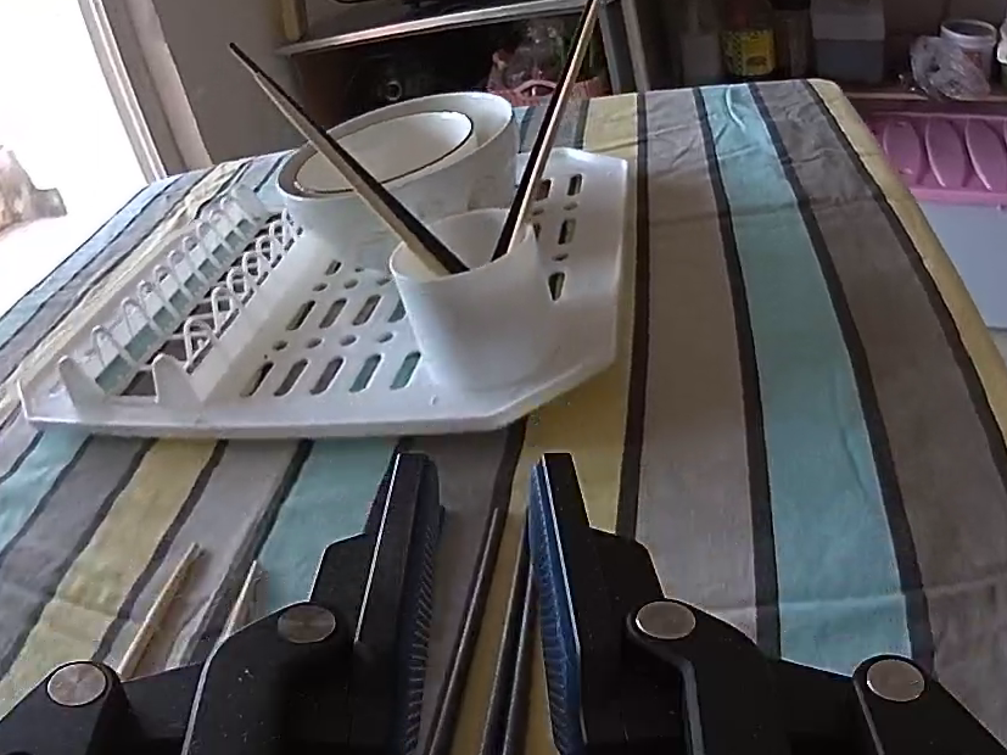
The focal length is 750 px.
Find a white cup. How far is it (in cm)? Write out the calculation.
Position in the image: (485, 333)
Edge pixels: (410, 322), (544, 281)
Size in the image = sqrt((544 - 410)^2 + (322 - 281)^2) = 140 px
Physical size: about 6.2 cm
Distance from the camera = focal length * physical size / size in the image = 750 * 6.2 / 140 = 33.2 cm
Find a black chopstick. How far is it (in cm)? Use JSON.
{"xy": [505, 234], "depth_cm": 34.1}
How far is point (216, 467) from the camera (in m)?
0.352
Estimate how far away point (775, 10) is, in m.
1.392
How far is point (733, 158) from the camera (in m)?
0.508
